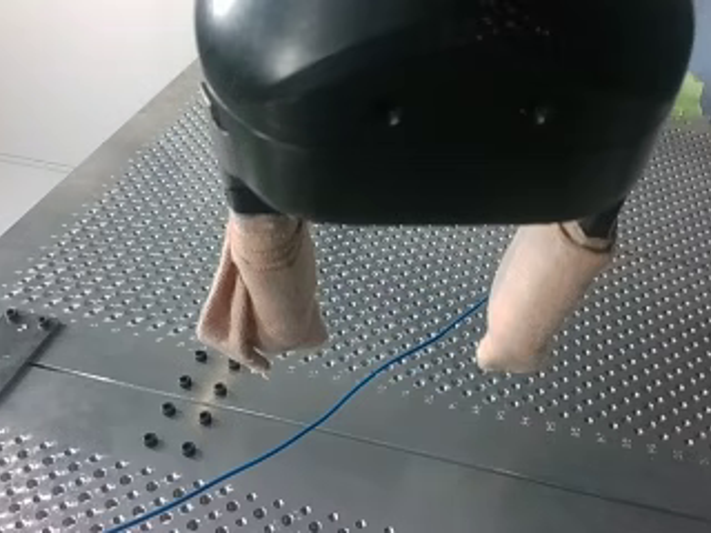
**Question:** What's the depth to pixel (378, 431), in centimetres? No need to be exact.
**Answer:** 53 cm

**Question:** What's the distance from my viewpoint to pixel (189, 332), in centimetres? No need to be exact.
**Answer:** 60 cm

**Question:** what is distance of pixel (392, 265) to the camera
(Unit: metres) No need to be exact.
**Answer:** 0.69 m

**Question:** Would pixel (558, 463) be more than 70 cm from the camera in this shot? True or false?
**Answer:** false

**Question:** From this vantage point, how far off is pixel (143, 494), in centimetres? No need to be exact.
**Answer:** 47 cm

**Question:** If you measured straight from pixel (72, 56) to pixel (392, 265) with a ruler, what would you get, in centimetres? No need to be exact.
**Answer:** 159 cm

